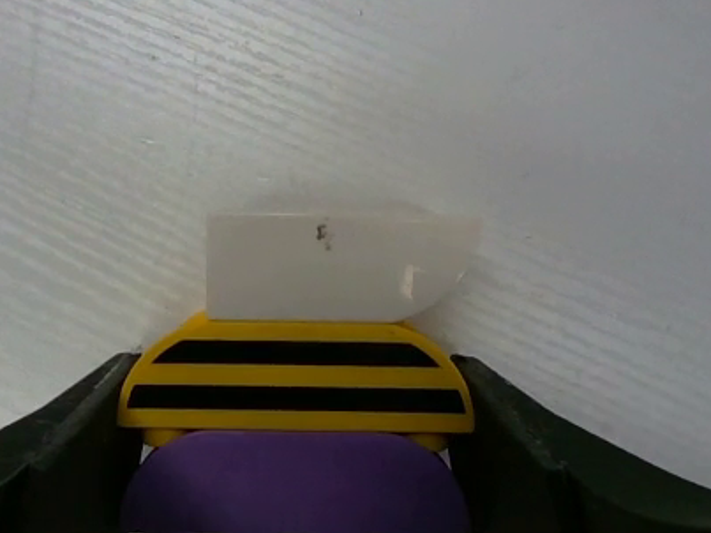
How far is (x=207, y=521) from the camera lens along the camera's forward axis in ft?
0.36

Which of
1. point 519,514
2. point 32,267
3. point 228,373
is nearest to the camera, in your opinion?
point 519,514

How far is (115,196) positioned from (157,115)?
0.02 metres

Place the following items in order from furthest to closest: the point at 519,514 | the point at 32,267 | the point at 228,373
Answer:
the point at 32,267
the point at 228,373
the point at 519,514

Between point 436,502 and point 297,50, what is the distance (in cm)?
9.4

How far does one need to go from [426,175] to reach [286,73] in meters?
0.04

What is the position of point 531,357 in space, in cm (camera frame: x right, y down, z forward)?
(3.8, 2.0, 15.4)

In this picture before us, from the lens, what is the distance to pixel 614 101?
153 mm

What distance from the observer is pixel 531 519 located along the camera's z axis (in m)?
0.09

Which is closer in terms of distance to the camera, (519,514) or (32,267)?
(519,514)

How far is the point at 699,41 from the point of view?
0.15m

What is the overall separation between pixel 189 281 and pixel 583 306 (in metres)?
0.09

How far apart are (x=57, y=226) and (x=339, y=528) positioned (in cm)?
8.7

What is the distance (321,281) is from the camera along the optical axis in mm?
123

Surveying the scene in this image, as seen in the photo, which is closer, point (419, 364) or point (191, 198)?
point (419, 364)

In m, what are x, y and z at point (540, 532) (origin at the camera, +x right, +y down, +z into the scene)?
(0.023, 0.033, 0.087)

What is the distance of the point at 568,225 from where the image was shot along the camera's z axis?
0.15 m

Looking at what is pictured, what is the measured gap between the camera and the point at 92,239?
0.14m

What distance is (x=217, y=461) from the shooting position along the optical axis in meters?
0.11

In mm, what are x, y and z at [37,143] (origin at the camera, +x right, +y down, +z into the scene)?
(-68, -26, 144)

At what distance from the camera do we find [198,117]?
14.6cm

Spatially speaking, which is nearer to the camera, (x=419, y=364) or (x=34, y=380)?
(x=419, y=364)

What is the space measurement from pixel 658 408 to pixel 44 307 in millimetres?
135
